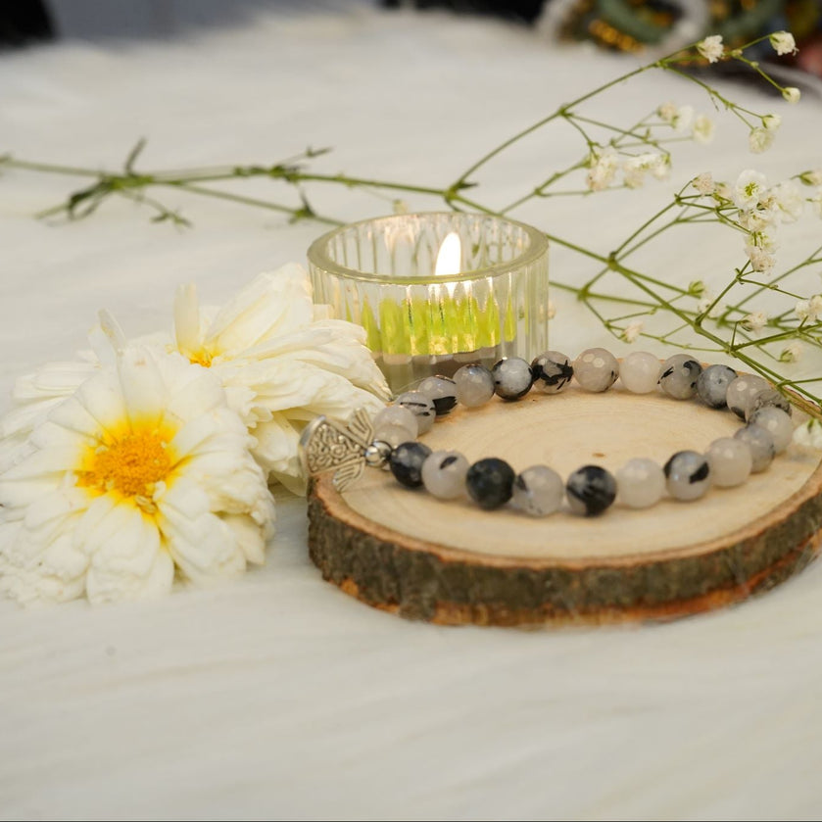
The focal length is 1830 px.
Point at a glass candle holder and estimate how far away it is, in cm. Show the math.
Pixel: (434, 300)
Edge pixels: (312, 276), (546, 302)
Span in pixels = sqrt((546 - 312)^2 + (302 - 276)^2) = 235 px
Real span: about 4.8 cm
Distance from the camera = focal length * real span / span in pixels = 1830 * 4.8 / 235 = 37.4 cm
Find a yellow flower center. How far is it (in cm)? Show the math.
Pixel: (129, 463)
Edge pixels: (77, 483), (169, 449)
Span in pixels = sqrt((169 - 77)^2 + (483 - 449)^2) = 98 px
Real span: about 1.7 cm
Distance from the camera = focal length * real span / span in pixels = 1830 * 1.7 / 98 = 31.7 cm
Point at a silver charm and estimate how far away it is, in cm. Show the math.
Pixel: (337, 448)
Edge pixels: (302, 468), (371, 427)
Span in pixels = sqrt((371 - 302)^2 + (468 - 427)^2) = 80 px
Real span: about 1.4 cm
Distance from the camera = focal length * real span / span in pixels = 1830 * 1.4 / 80 = 32.0 cm
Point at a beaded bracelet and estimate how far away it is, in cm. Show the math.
Pixel: (545, 481)
Edge pixels: (300, 451), (790, 425)
Span in pixels = sqrt((790 - 300)^2 + (451 - 425)^2) = 491 px
Real span: about 8.7 cm
Distance from the camera = focal length * real span / span in pixels = 1830 * 8.7 / 491 = 32.4 cm
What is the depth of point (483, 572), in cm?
30.0
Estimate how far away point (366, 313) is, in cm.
36.8
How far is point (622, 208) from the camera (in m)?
0.48
